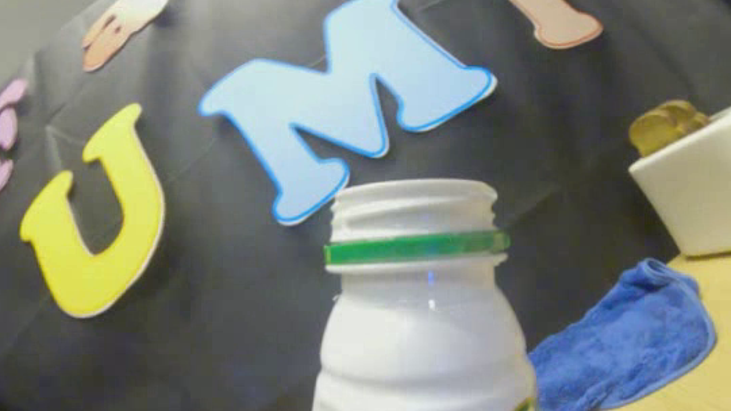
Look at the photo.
How far is the surface at (106, 346) from where the picture was taken? No need to be exact. -> 24 inches
the surface at (592, 11) vs the surface at (526, 306), which is further away -> the surface at (592, 11)
Based on this photo, what's the distance between the surface at (335, 11) and the surface at (526, 306)? No need to be exact. -> 24 inches
How much extra distance from the camera does the surface at (469, 112) have compared with the surface at (489, 241)? No need to be exact. -> 20 inches
distance from camera to the surface at (335, 11)? No need to be exact. -> 27 inches
